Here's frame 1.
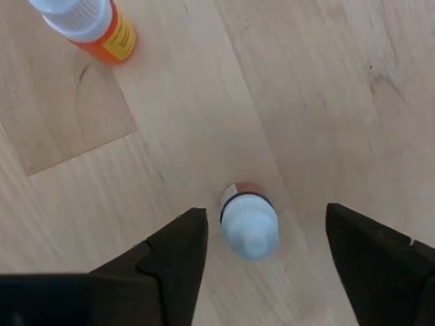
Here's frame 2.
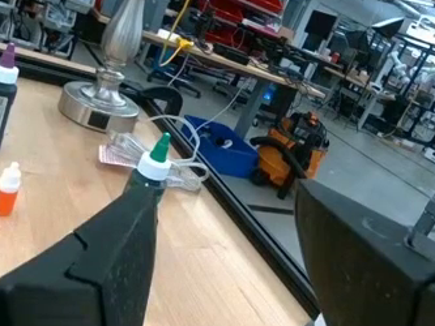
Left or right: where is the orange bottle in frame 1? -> left
